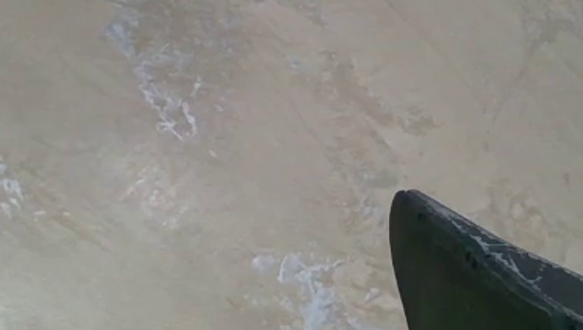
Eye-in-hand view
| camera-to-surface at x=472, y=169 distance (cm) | 37.5 |
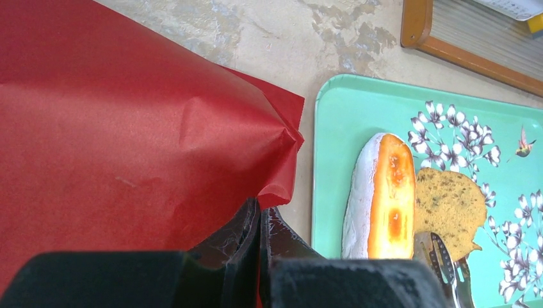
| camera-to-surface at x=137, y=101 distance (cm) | 22.4 |
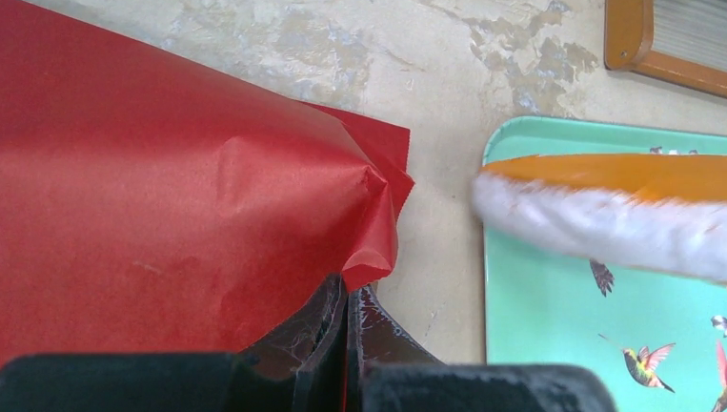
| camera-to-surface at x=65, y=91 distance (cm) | 26.1 |
